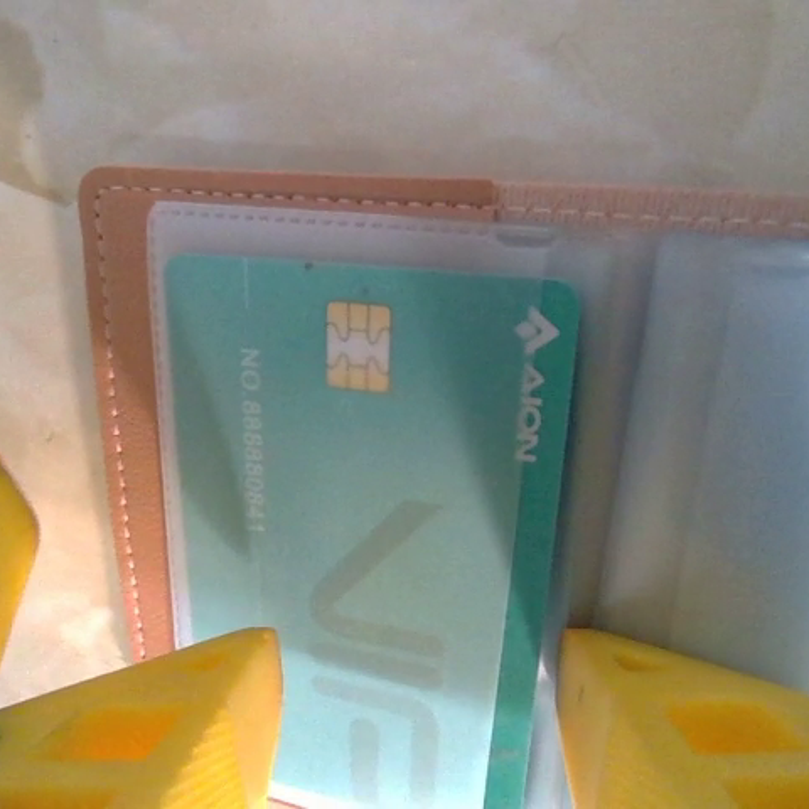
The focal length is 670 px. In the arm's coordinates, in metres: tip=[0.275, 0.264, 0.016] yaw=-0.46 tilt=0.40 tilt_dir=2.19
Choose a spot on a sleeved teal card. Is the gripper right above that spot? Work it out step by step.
Sleeved teal card: pixel (366, 557)
Where the gripper would land: (423, 658)
Gap right in the picture: about -0.008 m
Gap up in the picture: about 0.015 m
Picture right, in the arm's axes = (cos(yaw), sin(yaw)) = (cos(-0.46), sin(-0.46)) = (0.896, -0.444)
Picture up, in the arm's axes = (-sin(yaw), cos(yaw)) = (0.444, 0.896)
Move = gap right * picture right + gap up * picture up = -0.008 * (0.896, -0.444) + 0.015 * (0.444, 0.896) = (-0.001, 0.017) m
Goal = tip + move = (0.275, 0.264) + (-0.001, 0.017) = (0.274, 0.281) m
Length of the move = sqrt((-0.001)^2 + 0.017^2) = 0.017 m
Lined up (within 0.02 m)? 0.017 < 0.02, so yes
